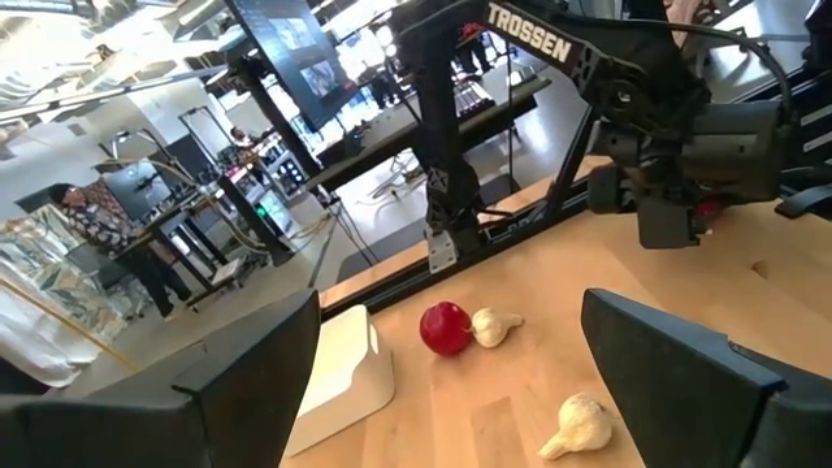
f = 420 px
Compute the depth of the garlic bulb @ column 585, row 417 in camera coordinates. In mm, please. About 351 millimetres.
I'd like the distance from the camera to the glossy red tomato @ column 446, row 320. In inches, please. Roughly 21.4 inches from the viewpoint.
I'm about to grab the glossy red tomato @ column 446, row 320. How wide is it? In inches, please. I'd estimate 2.7 inches.
